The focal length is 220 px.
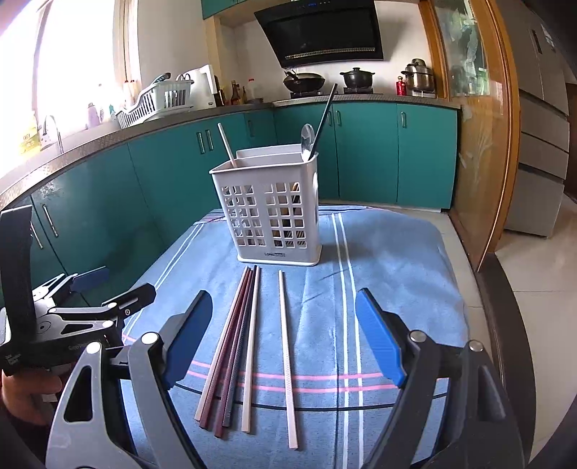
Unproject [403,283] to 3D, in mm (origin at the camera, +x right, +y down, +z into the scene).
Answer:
(159, 66, 264)

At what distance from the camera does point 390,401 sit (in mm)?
143

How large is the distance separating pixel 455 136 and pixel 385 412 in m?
1.516

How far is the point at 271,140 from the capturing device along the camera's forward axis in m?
1.415

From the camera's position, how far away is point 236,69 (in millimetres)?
1591

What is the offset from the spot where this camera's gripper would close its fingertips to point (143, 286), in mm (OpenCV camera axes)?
(-118, 7, 23)

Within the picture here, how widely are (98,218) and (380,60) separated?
6.698 ft

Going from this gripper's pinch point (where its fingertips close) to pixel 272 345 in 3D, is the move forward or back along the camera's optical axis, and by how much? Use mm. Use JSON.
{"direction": "forward", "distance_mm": 96}

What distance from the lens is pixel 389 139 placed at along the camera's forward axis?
1200 millimetres

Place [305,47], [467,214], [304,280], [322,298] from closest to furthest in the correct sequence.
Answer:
[322,298] → [304,280] → [467,214] → [305,47]

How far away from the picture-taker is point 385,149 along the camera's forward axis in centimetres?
124.7

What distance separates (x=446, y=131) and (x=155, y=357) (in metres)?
1.571

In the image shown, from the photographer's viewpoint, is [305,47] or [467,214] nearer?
[467,214]

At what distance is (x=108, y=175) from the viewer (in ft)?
1.626

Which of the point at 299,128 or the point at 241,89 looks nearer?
the point at 299,128

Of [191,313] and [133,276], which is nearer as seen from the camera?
[191,313]

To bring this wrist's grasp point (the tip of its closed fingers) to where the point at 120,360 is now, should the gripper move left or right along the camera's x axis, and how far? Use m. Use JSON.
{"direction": "left", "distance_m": 0.067}

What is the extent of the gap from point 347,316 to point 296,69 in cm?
201.1

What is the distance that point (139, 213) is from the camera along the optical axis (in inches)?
24.67

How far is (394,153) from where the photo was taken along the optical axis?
4.054 ft

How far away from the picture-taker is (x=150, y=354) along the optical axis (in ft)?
0.198

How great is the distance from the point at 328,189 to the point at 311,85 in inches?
31.50

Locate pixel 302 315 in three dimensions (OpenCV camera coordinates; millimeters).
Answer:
(21, 97, 256)

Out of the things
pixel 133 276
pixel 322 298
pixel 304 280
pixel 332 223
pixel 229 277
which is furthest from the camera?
pixel 133 276

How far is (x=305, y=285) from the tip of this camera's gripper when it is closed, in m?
0.175

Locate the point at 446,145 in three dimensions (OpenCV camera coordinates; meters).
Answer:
(1.024, -0.561, 1.049)

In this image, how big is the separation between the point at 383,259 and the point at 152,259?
0.730 m
